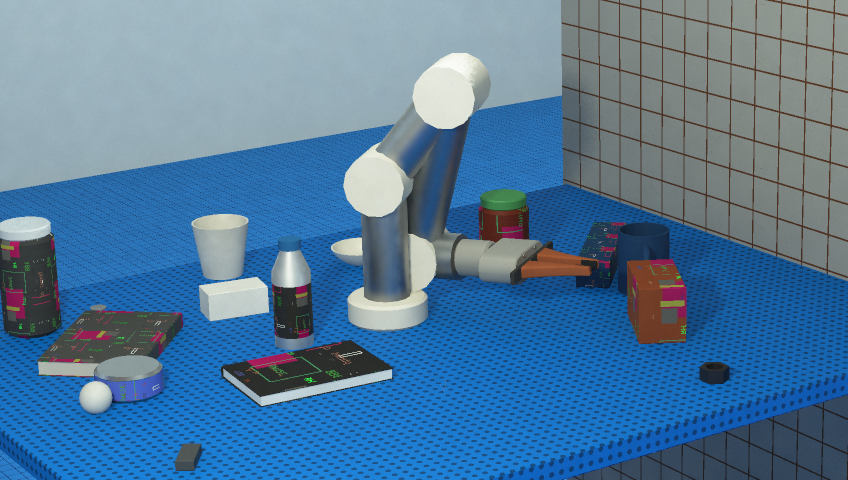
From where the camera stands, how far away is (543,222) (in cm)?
325.1

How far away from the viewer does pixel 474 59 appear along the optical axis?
272.9cm

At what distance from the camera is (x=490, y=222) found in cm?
298.1

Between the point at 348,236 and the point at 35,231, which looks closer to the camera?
the point at 35,231

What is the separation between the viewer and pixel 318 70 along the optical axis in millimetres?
6458

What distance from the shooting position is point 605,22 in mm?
3292

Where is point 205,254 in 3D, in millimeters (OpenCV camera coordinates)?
(-316, 21, 3010)

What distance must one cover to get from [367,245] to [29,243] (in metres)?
0.45

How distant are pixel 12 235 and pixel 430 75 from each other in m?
0.60

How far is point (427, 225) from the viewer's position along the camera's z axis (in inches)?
109.93

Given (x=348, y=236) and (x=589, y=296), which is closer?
(x=589, y=296)

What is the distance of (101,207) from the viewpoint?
5.82m

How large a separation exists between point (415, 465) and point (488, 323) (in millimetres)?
487

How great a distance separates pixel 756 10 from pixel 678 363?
619mm

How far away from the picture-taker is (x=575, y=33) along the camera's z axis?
336.5 cm

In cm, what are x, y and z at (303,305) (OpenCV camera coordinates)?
(-15.7, 8.5, 271.4)

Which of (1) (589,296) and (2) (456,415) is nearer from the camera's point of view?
(2) (456,415)
